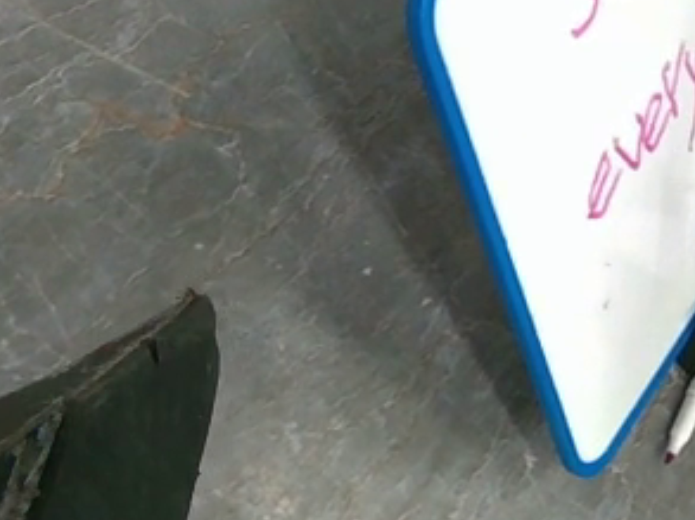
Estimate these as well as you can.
<question>What's the camera's distance to point (x=27, y=352) in millimetres?</question>
<answer>310 mm</answer>
<question>What's the camera's distance to point (x=591, y=51) in millimetres?</question>
<answer>279 mm</answer>
<question>What's the camera's distance to point (x=385, y=112) in millimetres?</question>
<answer>379 mm</answer>
<question>What's the camera's distance to point (x=563, y=257) in millimetres?</question>
<answer>294 mm</answer>
<question>What's the camera's distance to point (x=171, y=428) in millimetres?</question>
<answer>132 mm</answer>
<question>What's the camera's distance to point (x=506, y=157) in millimetres?</question>
<answer>260 mm</answer>
<question>Quick one: depth of point (x=43, y=506) in millimetres?</question>
<answer>96 mm</answer>
<question>Point (x=563, y=257) from point (x=171, y=428), distance in millimetres?</question>
<answer>188 mm</answer>
